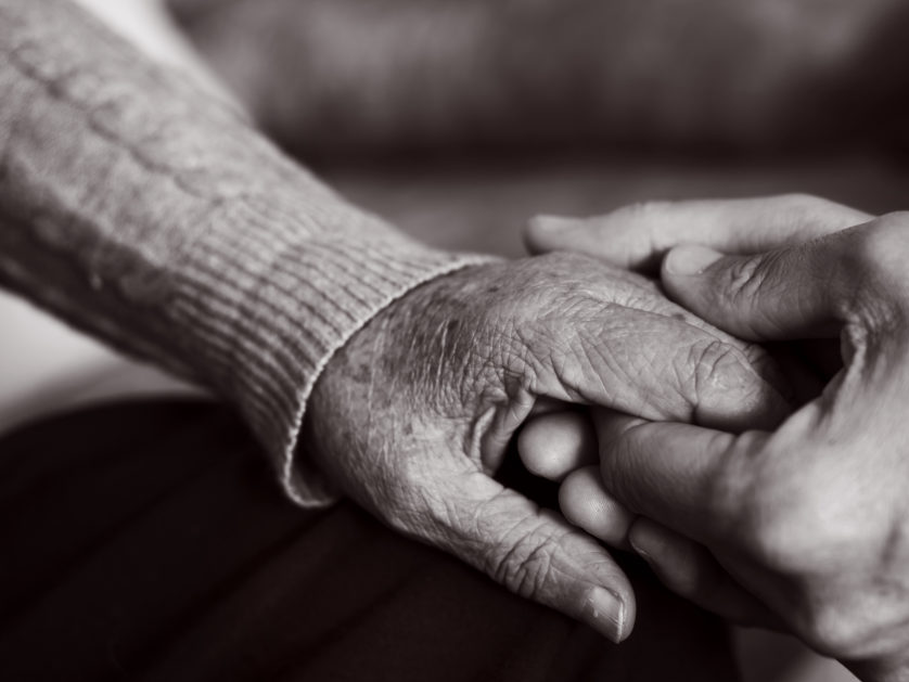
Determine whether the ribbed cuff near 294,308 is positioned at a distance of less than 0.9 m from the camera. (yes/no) yes
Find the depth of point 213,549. Maybe 42.7 cm.
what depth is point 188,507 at The depth is 44.2 cm.
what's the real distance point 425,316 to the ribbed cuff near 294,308 4.6 cm
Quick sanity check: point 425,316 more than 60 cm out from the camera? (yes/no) no
